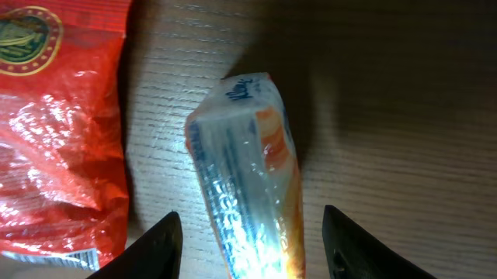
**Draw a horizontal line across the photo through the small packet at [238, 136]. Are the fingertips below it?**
yes

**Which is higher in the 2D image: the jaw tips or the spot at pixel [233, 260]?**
the jaw tips

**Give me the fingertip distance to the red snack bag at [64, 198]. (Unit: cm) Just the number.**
9

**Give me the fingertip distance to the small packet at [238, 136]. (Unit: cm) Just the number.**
4

